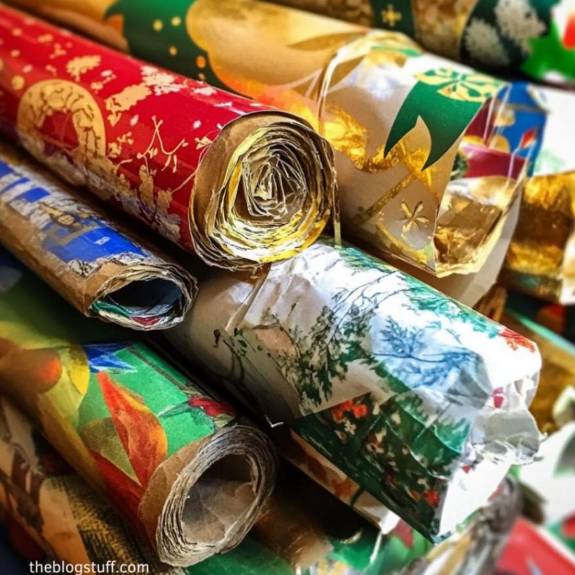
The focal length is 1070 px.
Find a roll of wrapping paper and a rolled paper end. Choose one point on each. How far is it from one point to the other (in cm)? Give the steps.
Roll of wrapping paper: at (372, 380), depth ≈ 31.7 cm
Rolled paper end: at (262, 192), depth ≈ 34.5 cm
Offset across the image ≈ 6.7 cm
Depth offset = 34.5 - 31.7 = 2.8 cm
Total distance = sqrt(offset across the image^2 + depth offset^2) = sqrt(6.7^2 + 2.8^2) = 7.3 cm
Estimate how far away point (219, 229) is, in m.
0.336
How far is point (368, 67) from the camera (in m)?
0.375
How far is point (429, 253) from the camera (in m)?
0.352
